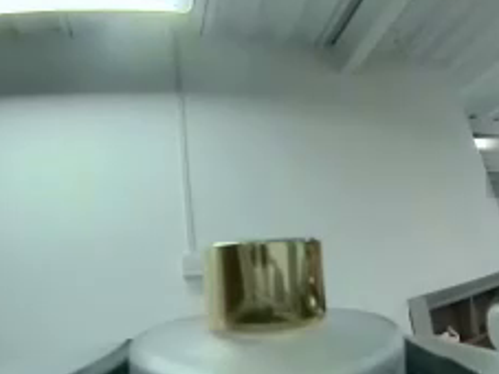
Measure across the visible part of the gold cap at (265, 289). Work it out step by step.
True size ≈ 2.5 cm
Endpoints: (265, 240), (265, 328)
Size in the image = 328 − 240 = 88 px
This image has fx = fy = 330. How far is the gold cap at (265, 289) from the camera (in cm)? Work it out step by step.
Distance = focal length × true size / size in the image = 330 × 2.5 / 88 = 9.4 cm
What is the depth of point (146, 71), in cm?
150.8
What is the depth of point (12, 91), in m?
1.262
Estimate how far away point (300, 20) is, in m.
1.732
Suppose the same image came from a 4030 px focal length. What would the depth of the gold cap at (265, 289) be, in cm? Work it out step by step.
Distance = focal length × true size / size in the image = 4030 × 2.5 / 88 = 114.5 cm
